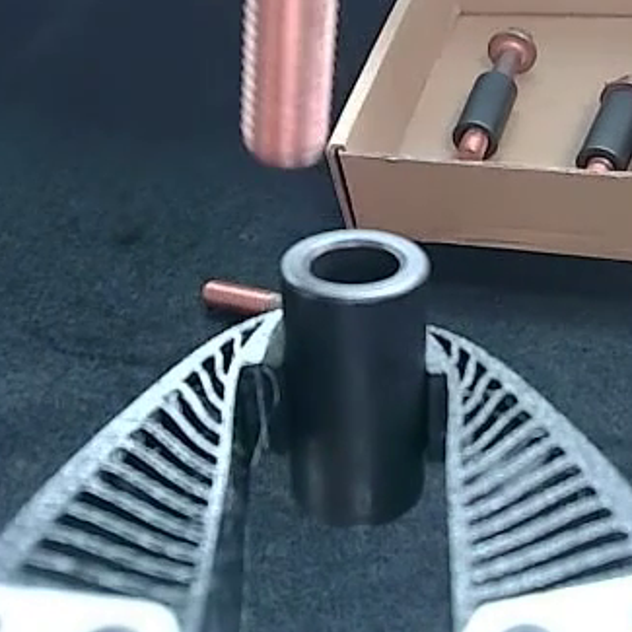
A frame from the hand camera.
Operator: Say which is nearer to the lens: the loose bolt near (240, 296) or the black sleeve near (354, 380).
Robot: the black sleeve
